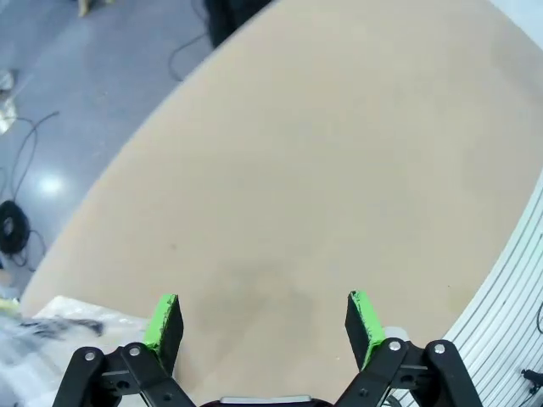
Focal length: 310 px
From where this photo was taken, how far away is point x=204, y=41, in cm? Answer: 143.3 centimeters
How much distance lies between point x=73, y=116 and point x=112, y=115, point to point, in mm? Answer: 295 millimeters
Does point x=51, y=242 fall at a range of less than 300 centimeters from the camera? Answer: yes
